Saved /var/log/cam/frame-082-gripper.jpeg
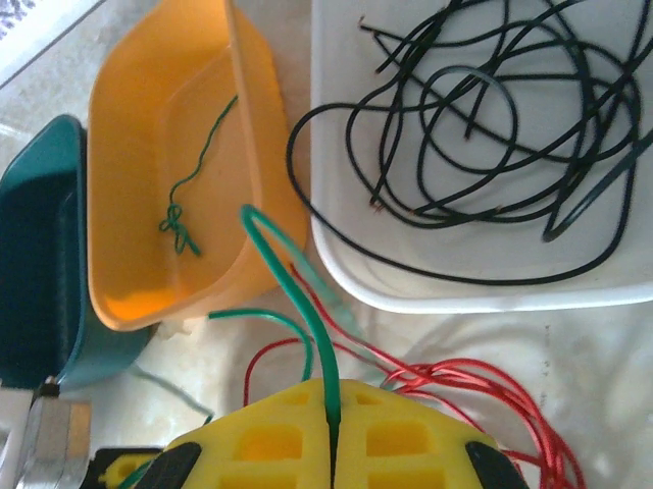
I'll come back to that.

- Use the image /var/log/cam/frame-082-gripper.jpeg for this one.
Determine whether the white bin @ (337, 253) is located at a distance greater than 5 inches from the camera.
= Yes.
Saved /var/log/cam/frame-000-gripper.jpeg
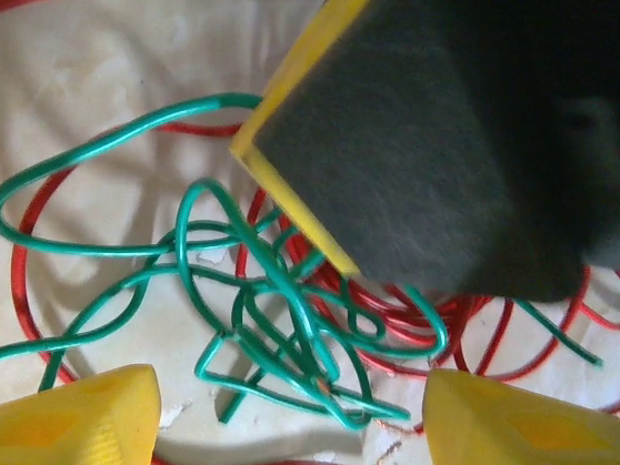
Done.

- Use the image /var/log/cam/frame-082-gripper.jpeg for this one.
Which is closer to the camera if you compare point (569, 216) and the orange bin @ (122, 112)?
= point (569, 216)
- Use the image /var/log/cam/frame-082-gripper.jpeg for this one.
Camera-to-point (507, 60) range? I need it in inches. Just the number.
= 8.6
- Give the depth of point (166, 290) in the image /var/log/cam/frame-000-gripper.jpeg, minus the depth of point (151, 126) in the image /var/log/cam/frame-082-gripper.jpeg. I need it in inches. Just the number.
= -9.3
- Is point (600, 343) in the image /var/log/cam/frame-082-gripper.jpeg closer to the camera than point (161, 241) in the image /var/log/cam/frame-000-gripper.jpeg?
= No.
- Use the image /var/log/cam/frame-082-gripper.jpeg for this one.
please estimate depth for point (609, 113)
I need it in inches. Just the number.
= 7.3
